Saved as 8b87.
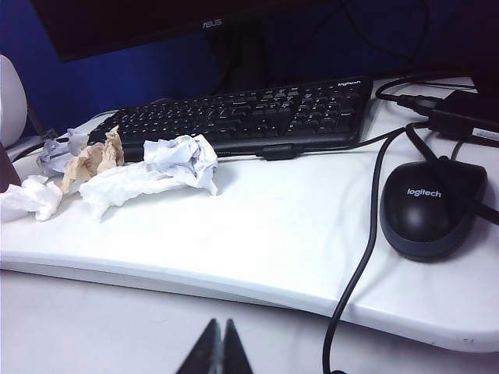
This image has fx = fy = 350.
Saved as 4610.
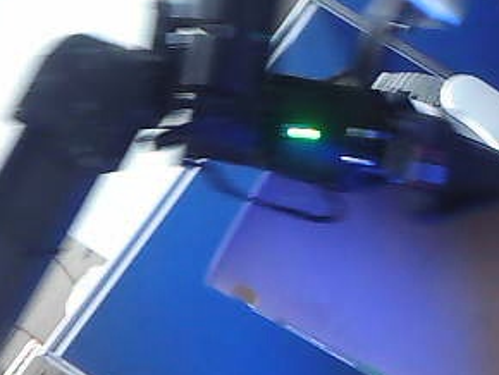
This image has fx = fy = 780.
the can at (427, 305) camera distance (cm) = 51.7
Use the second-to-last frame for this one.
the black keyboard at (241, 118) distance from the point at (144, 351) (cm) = 29.5
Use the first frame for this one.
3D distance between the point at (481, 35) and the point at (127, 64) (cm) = 61.9
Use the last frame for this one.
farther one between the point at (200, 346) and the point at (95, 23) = point at (95, 23)
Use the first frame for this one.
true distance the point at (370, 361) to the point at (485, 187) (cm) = 14.0
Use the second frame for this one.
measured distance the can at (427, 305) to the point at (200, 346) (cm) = 44.0
